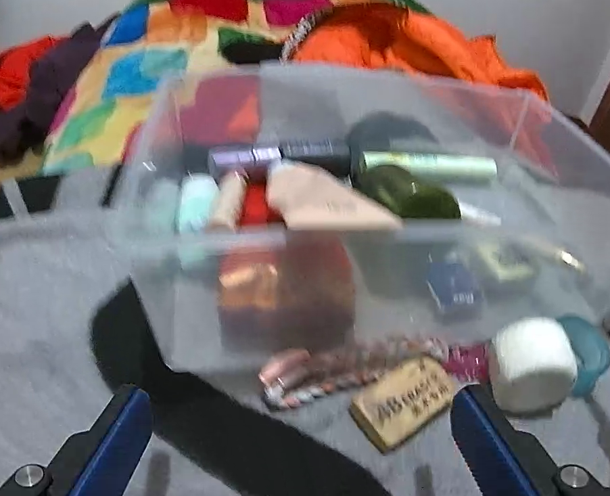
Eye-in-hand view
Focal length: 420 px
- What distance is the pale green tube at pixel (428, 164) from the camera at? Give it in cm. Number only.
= 27.5
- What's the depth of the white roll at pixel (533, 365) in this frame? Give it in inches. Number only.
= 5.4
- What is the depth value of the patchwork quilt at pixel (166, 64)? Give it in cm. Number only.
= 56.9
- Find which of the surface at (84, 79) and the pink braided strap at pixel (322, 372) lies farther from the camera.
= surface at (84, 79)
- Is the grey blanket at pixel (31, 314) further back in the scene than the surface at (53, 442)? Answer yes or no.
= yes
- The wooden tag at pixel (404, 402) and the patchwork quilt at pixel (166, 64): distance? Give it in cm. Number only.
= 59.7
